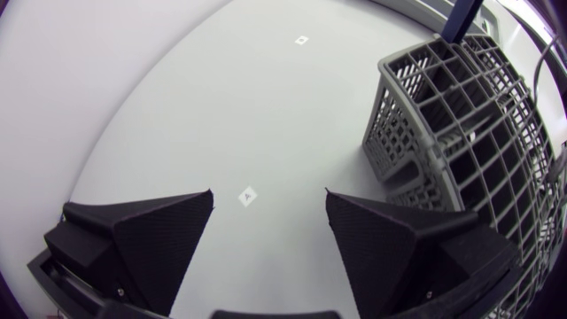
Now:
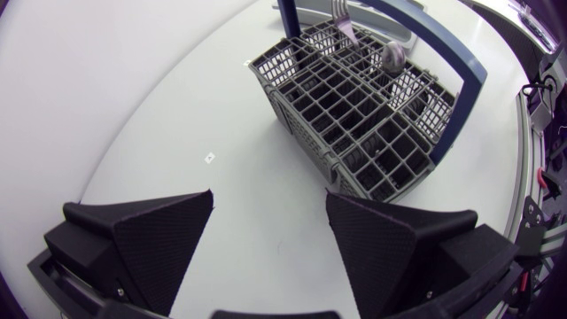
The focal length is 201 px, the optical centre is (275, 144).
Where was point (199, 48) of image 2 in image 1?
[222, 13]
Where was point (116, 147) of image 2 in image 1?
[105, 142]
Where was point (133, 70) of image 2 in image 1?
[128, 39]
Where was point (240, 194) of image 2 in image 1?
[301, 264]
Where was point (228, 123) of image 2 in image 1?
[277, 139]
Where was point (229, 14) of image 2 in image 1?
out of view
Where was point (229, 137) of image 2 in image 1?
[281, 166]
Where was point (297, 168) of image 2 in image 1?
hidden
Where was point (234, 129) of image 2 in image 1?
[289, 153]
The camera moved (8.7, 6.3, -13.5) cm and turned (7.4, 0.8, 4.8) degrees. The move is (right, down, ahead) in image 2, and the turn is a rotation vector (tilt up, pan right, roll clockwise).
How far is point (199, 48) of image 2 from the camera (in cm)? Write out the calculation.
Same point in image 1: (222, 13)
Lens distortion: too large to triangulate
Depth ≈ 54.2 cm
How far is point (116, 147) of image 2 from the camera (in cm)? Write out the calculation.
Same point in image 1: (105, 142)
Lens distortion: too large to triangulate
Depth ≈ 46.0 cm
